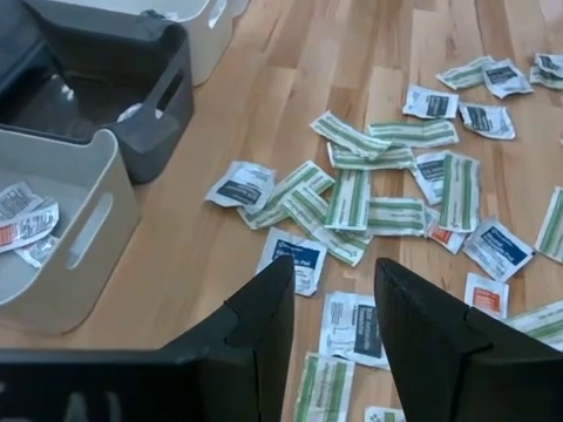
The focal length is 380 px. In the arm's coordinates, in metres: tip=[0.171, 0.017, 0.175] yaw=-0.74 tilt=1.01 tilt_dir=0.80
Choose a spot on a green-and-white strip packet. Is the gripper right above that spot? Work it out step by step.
Green-and-white strip packet: at (323, 397)
Where the gripper would land: (308, 405)
Offset right in the picture ≈ 0.009 m
Offset up in the picture ≈ 0.005 m
Picture right, in the arm's axes = (cos(yaw), sin(yaw)) = (cos(-0.74), sin(-0.74)) = (0.738, -0.674)
Picture up, in the arm's axes = (-sin(yaw), cos(yaw)) = (0.674, 0.738)
Move = offset right × picture right + offset up × picture up = 0.009 × (0.738, -0.674) + 0.005 × (0.674, 0.738) = (0.010, -0.002) m
New position = tip + move = (0.171, 0.017) + (0.010, -0.002) = (0.181, 0.015) m
Length of the move = √(0.010² + (-0.002)²) = 0.010 m
Lined up (within 0.02 m)? 0.010 < 0.02, so yes
